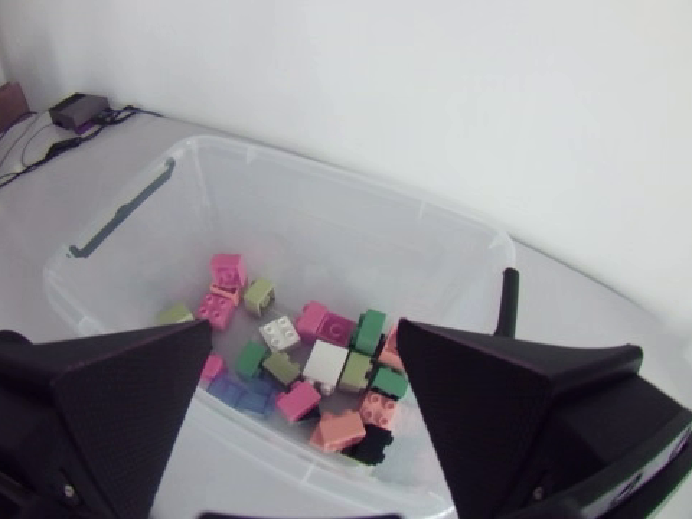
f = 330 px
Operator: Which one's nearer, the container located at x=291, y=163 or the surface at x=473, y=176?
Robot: The container located at x=291, y=163
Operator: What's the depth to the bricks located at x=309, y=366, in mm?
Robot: 284 millimeters
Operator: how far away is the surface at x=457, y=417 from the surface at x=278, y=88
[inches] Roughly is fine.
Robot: 21 inches
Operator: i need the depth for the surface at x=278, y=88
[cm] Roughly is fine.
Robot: 47 centimeters
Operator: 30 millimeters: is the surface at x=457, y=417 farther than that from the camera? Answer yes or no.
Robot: Yes
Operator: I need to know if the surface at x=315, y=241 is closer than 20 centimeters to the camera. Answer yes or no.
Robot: No
